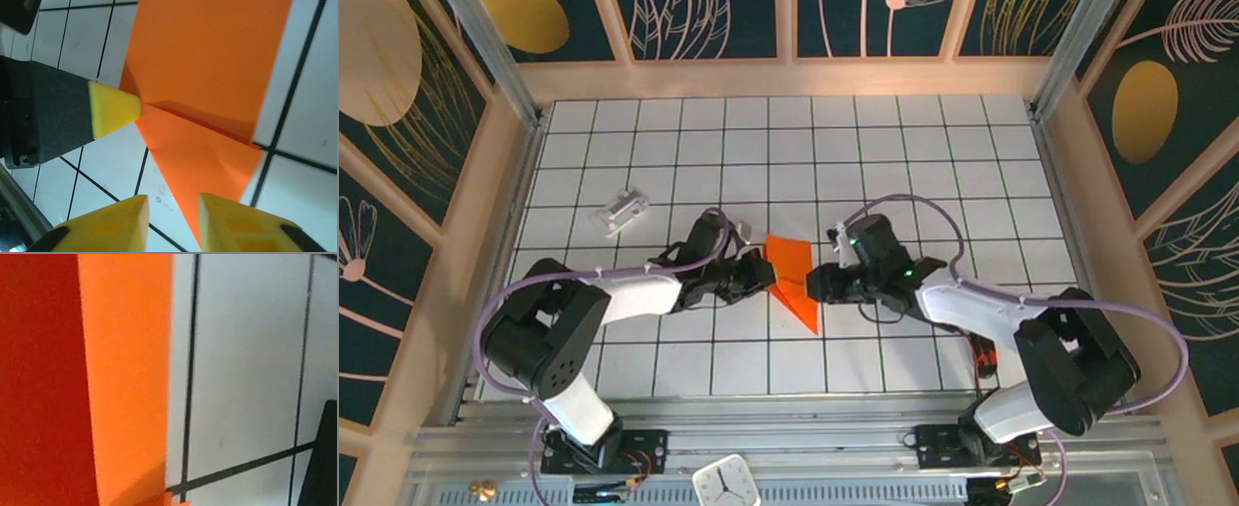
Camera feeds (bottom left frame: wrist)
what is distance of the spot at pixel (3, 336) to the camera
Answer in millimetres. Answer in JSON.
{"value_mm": 105}

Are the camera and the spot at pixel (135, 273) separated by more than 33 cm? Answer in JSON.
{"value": false}

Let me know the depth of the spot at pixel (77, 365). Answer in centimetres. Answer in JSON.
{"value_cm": 12.3}

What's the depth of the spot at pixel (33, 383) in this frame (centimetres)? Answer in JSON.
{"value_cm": 11.3}

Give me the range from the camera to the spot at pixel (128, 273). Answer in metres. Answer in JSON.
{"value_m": 0.140}

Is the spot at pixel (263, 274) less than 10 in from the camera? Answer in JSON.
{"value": true}

